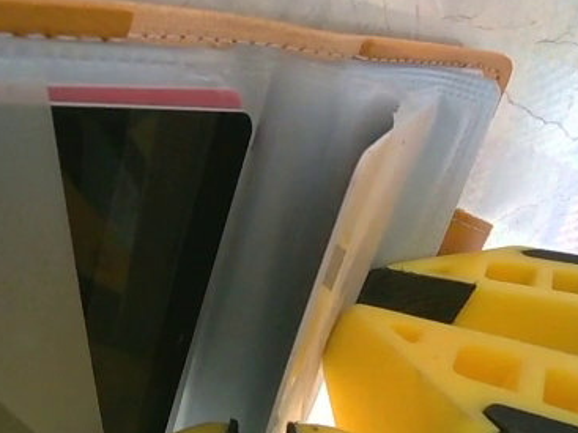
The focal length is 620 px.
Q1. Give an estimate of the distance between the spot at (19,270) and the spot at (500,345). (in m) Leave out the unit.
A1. 0.077

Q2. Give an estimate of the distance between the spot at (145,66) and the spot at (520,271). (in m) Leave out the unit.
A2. 0.096

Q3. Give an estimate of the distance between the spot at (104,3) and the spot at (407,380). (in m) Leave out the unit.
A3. 0.070

